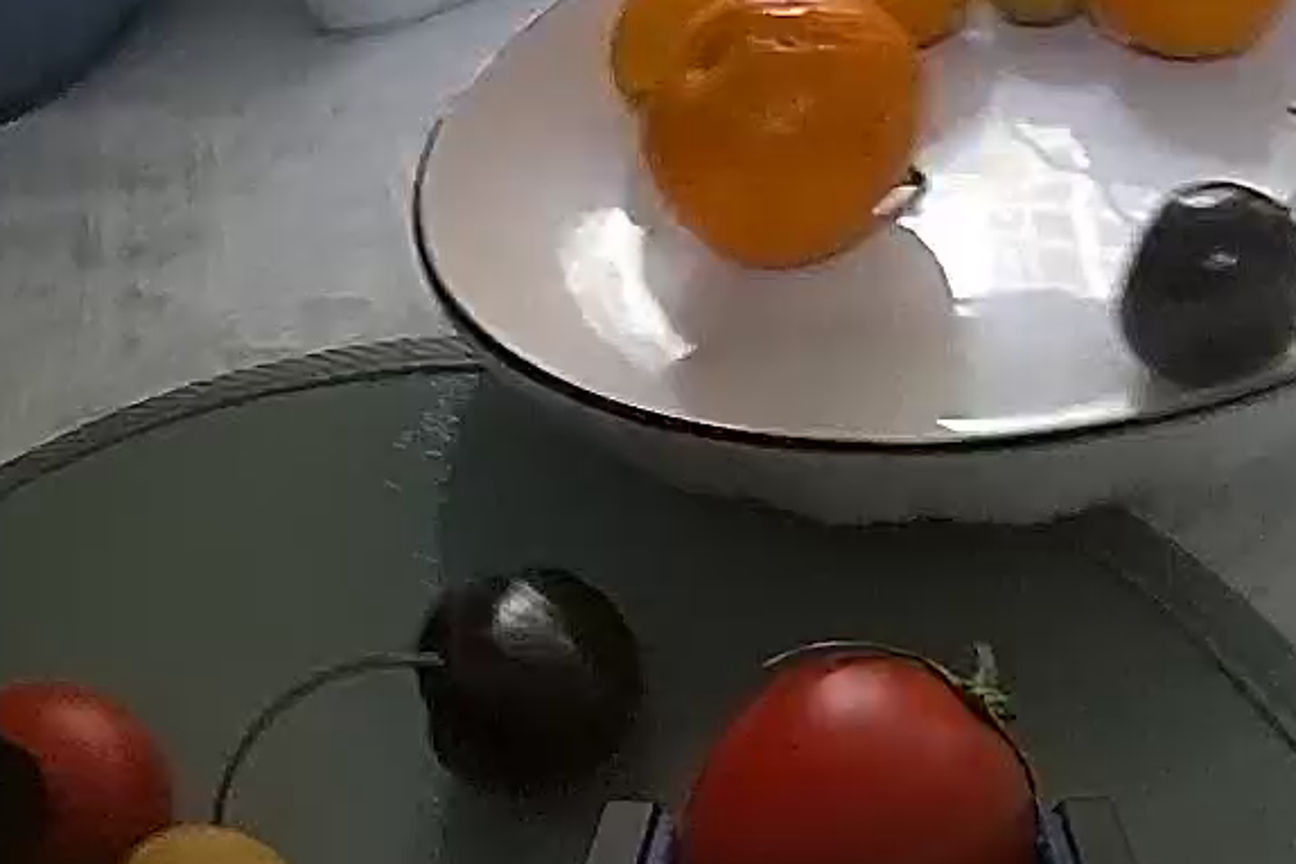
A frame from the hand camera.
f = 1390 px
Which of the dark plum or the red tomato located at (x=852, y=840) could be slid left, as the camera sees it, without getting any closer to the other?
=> The dark plum.
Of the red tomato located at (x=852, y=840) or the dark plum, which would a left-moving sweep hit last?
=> The dark plum.
